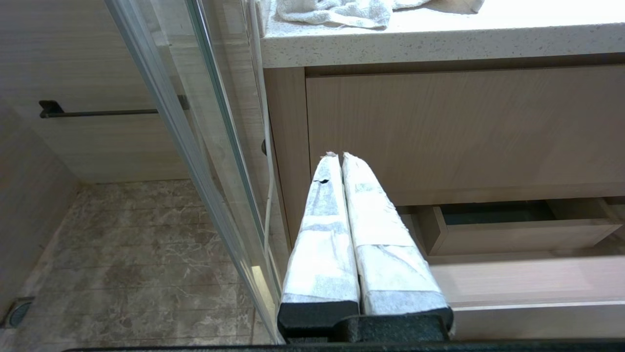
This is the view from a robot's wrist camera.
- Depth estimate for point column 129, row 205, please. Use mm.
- 1192 mm
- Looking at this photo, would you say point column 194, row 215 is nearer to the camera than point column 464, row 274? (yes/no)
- No
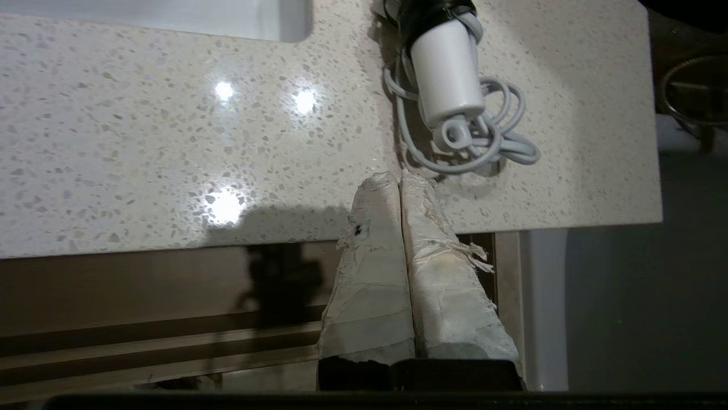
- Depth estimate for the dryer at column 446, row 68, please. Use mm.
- 200 mm
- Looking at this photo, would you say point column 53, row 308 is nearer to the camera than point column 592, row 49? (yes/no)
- No
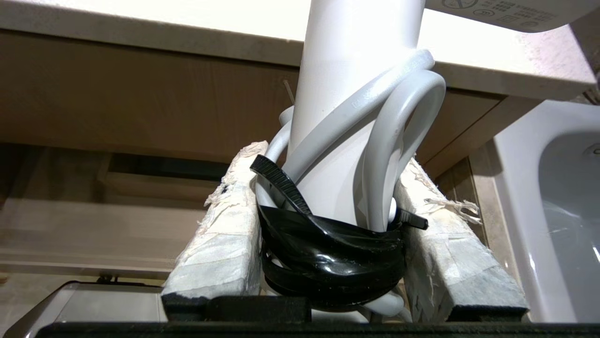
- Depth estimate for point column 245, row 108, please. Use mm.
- 469 mm
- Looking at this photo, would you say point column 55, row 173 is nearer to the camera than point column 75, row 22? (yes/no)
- No
